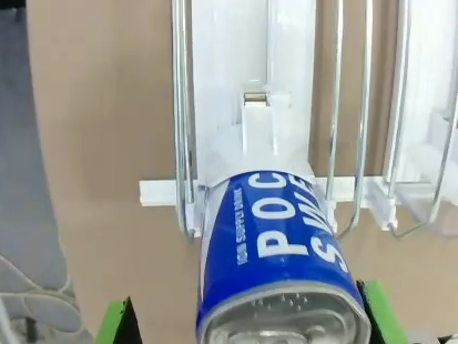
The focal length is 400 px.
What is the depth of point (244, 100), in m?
0.20
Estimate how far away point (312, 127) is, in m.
0.23
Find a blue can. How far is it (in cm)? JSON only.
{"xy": [277, 270], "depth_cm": 10.6}
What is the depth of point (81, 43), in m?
0.20
